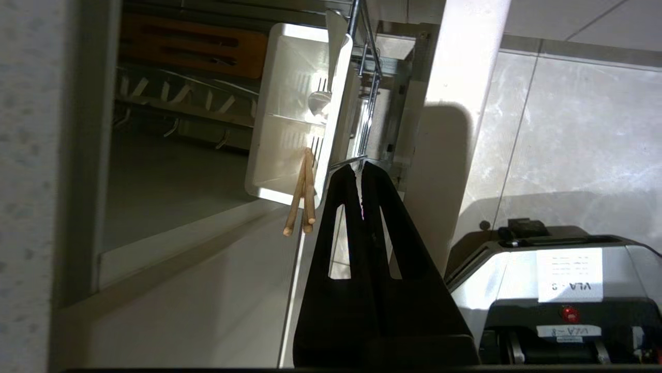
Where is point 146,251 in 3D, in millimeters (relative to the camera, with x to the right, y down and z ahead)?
(-112, 36, 206)

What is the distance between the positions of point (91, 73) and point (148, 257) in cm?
11.4

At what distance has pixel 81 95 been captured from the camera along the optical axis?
5.48 inches

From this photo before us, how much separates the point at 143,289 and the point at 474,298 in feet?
1.773

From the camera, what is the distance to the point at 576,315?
1.787ft

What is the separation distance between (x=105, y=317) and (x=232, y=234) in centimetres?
13.4

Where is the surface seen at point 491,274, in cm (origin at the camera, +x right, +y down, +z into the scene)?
(27.4, 13.9, 56.3)

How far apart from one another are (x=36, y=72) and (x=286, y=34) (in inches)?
10.36

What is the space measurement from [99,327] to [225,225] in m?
0.130

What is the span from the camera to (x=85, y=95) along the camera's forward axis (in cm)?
14.0

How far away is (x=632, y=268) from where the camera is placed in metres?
0.512

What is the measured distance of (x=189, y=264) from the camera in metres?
0.243

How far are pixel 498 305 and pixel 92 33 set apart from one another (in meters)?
0.637

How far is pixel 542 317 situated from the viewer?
561 mm

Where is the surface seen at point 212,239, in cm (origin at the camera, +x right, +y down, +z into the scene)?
(-9.6, 3.8, 27.6)

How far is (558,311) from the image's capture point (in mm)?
551

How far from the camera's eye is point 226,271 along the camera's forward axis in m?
0.290

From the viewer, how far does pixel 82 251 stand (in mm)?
160
